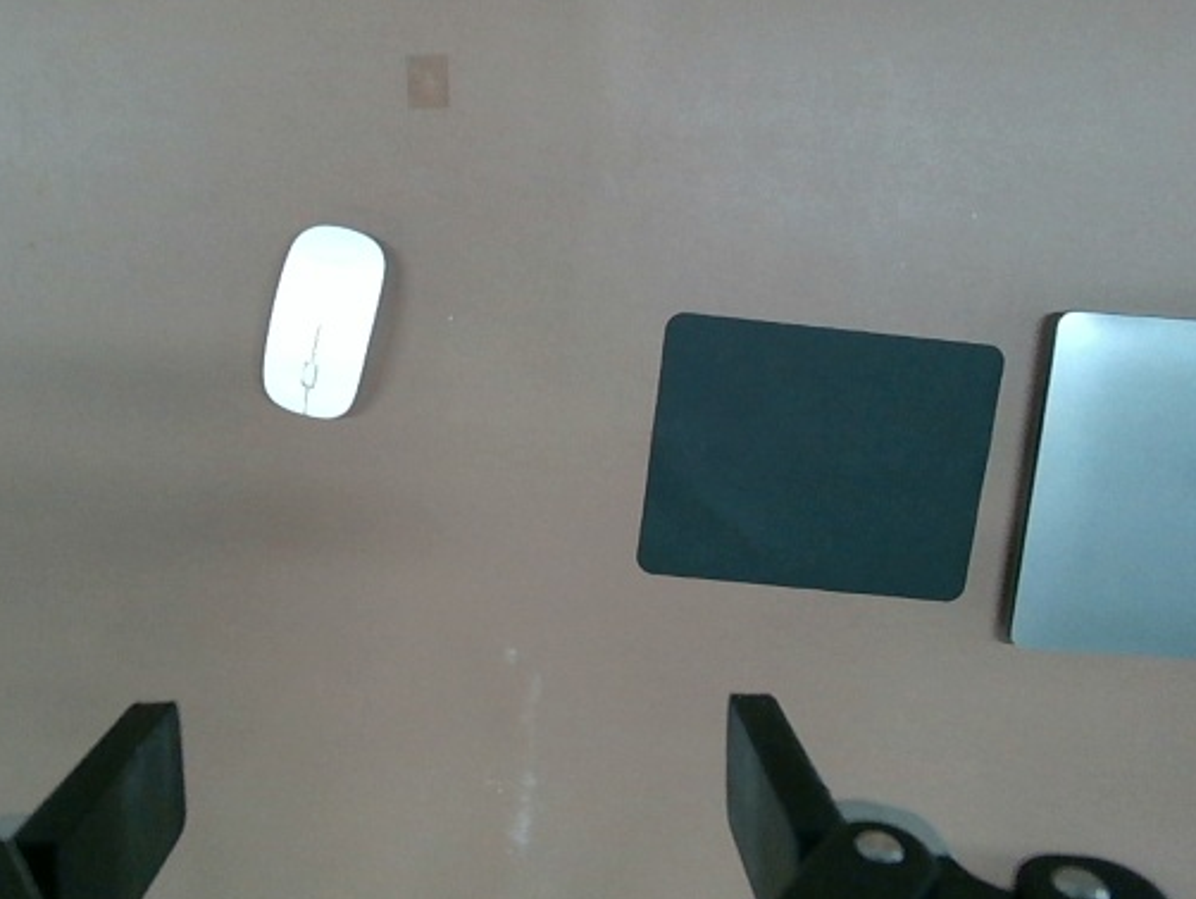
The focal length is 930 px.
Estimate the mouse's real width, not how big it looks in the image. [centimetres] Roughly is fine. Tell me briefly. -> Around 6 centimeters, I'd say.
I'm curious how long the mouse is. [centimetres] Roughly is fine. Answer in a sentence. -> It comes to about 11 centimeters.
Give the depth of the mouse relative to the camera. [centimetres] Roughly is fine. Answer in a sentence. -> That's 53 centimeters.
